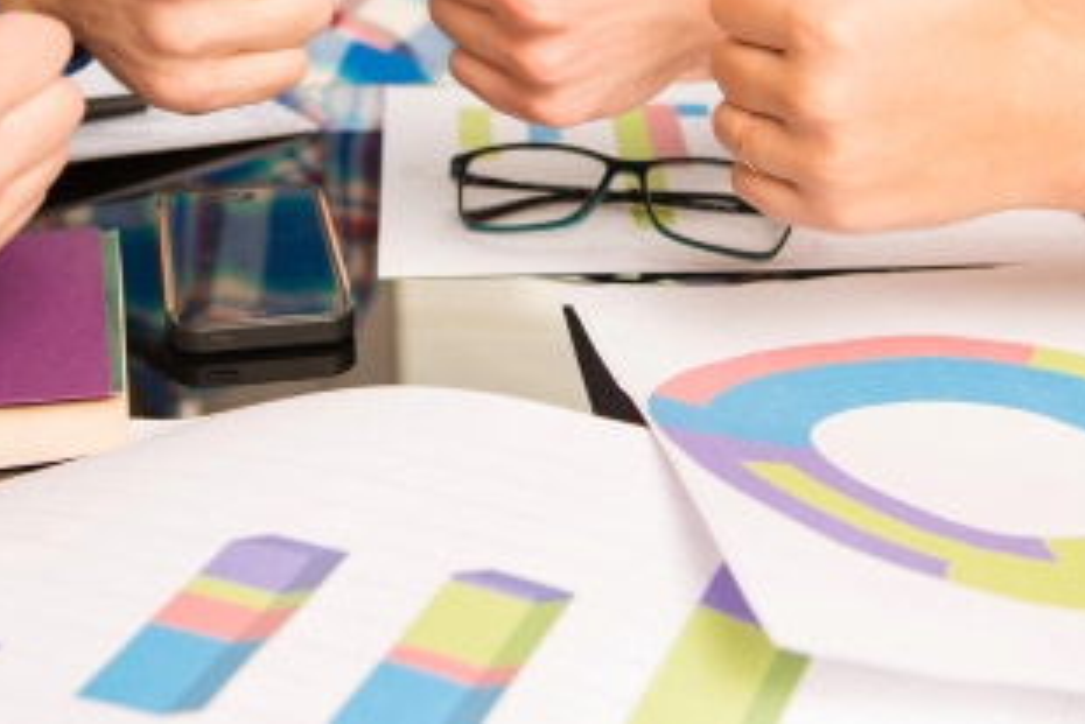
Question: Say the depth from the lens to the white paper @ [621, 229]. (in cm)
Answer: 91.6 cm

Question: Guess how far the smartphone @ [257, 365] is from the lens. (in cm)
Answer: 81.0 cm

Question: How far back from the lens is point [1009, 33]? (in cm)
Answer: 81.2 cm

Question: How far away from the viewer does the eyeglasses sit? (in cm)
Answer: 95.4 cm

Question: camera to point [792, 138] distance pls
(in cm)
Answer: 81.2 cm

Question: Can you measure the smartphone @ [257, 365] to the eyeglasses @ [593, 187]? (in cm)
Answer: 19.0 cm

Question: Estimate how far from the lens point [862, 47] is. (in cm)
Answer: 78.8 cm

